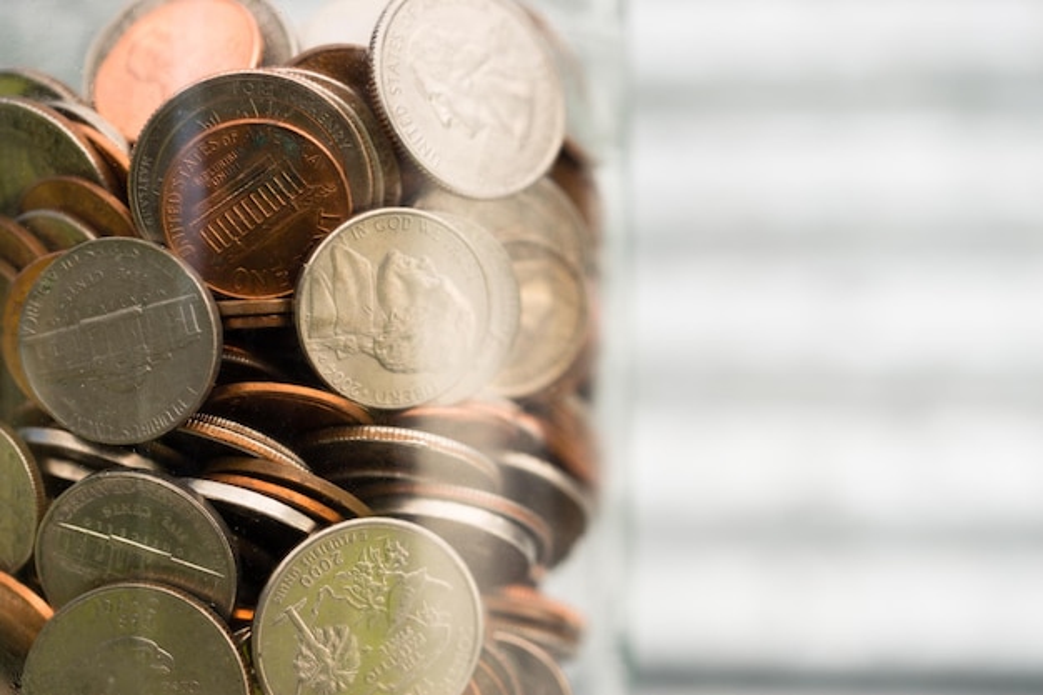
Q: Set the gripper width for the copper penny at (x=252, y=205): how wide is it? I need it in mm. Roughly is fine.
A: around 19 millimetres
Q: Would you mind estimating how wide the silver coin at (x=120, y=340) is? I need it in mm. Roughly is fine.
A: around 21 millimetres
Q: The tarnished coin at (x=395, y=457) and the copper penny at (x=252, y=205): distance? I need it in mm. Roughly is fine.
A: around 30 millimetres
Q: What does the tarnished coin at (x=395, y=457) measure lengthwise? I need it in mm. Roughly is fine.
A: around 21 millimetres
